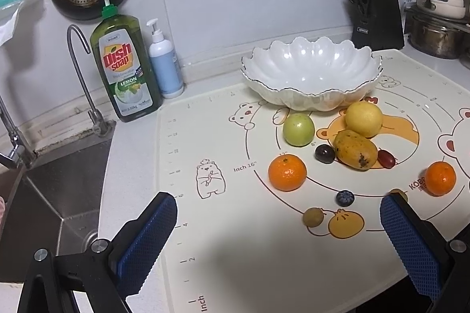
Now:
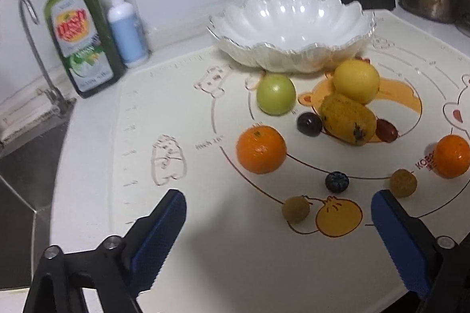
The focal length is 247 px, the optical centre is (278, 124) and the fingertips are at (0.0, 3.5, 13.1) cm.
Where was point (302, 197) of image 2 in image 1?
[318, 209]
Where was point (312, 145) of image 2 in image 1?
[326, 169]
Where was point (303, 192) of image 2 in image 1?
[318, 205]
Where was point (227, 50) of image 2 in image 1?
[257, 90]
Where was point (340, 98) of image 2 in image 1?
[350, 133]
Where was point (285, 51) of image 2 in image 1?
[307, 94]
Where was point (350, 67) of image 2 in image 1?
[359, 108]
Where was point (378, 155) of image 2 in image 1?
[379, 178]
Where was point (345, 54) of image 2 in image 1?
[356, 95]
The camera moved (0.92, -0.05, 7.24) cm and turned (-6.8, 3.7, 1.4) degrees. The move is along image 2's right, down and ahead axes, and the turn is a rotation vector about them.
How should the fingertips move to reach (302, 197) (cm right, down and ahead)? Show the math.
Match in image 1: (318, 209)
Lens distortion: too large to triangulate
Estimated depth ≈ 20.0 cm
Right of the camera ≈ 2.0 cm
Down from the camera ≈ 6.1 cm
From the fingertips = (right, down, depth) - fingertips = (2.0, 6.1, 20.0) - (0.0, 3.5, 13.1) = (2.0, 2.6, 6.9) cm
Would closing now pinch that exact spot? no
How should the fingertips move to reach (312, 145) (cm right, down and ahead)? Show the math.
Match in image 1: (326, 169)
Lens distortion: small
With the camera's turn undone = (326, 169) rotated by (6.8, -3.7, -1.4) degrees = (310, 138)
Parallax in y = 138 - 145 = -7 px, too small to triangulate
Estimated depth ≈ 26.4 cm
Right of the camera = (x - centre x) * depth / focal length = (312 - 278) * 26.4 / 247 = 3.6 cm
Down from the camera = (y - centre y) * depth / focal length = (145 - 124) * 26.4 / 247 = 2.2 cm
From the fingertips = (right, down, depth) - fingertips = (3.6, 2.2, 26.4) - (0.0, 3.5, 13.1) = (3.6, -1.3, 13.3) cm
Would closing now pinch that exact spot? no
